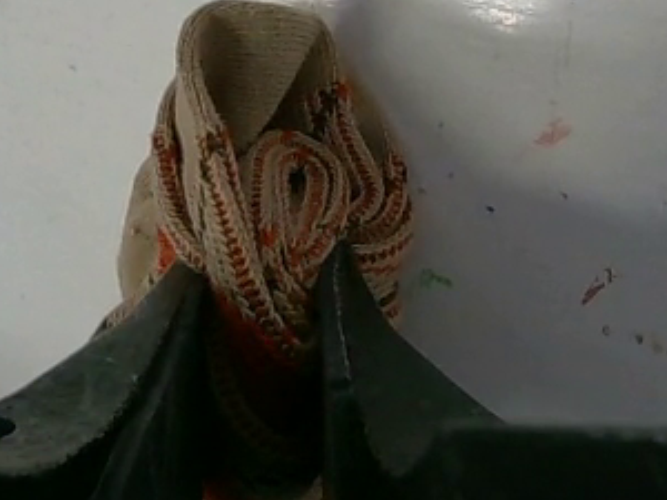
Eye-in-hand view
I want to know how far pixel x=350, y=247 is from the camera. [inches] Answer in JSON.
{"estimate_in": 5.3}
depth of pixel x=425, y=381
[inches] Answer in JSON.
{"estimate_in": 3.6}
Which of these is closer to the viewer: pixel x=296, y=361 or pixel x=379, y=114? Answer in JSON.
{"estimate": "pixel x=296, y=361"}
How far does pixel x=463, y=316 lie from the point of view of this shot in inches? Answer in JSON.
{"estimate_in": 6.5}
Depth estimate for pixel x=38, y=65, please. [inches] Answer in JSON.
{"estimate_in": 7.7}
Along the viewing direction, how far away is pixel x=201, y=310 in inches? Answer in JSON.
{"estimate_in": 4.5}
